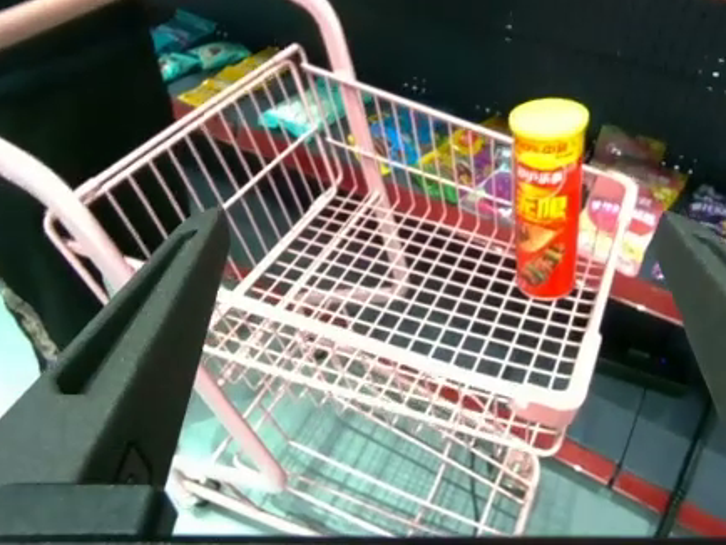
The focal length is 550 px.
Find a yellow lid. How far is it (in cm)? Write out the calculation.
Position in the image: (547, 117)
Opposite edges: (509, 119), (587, 119)
Span in pixels = 587 - 509 = 78 px
Real span ~ 7.0 cm
Depth = focal length * real span / span in pixels = 550 * 7.0 / 78 = 49.4 cm
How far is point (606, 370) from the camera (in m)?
1.11
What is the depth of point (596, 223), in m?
0.82
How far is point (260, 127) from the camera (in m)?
1.06
